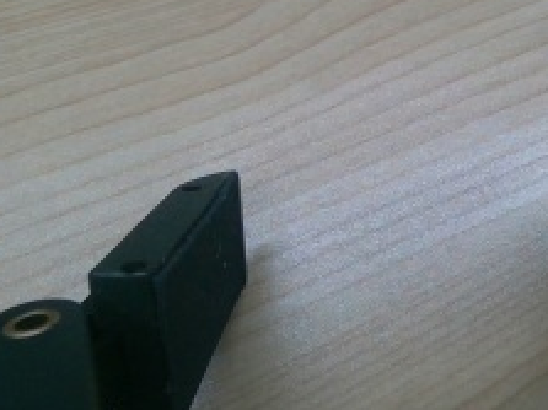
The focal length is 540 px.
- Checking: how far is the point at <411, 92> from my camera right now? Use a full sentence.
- The range from the camera to the point at <411, 92> is 12.7 centimeters.
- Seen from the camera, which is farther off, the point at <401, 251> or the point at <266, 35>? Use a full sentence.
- Of the point at <401, 251> and the point at <266, 35>, the camera is farther from the point at <266, 35>.
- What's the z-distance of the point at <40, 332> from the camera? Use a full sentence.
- Measured from the camera, the point at <40, 332> is 6.7 centimeters away.
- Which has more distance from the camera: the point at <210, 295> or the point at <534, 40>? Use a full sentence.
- Given the point at <534, 40> and the point at <210, 295>, the farther one from the lens is the point at <534, 40>.
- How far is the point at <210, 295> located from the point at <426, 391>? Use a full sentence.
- The estimated distance from the point at <426, 391> to the point at <210, 295> is 4.6 centimeters.
